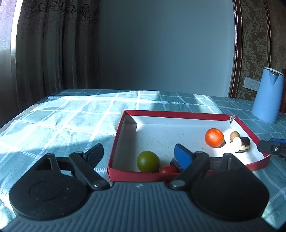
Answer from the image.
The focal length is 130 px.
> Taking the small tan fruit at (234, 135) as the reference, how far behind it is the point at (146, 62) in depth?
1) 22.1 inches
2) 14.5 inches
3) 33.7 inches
3
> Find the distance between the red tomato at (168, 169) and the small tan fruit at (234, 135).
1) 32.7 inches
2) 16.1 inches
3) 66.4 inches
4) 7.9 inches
4
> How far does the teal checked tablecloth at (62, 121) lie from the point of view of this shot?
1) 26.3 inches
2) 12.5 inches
2
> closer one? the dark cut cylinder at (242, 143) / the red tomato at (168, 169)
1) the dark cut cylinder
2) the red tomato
2
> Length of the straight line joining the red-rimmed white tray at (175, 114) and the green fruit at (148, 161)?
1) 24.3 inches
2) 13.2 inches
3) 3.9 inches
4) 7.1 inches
4
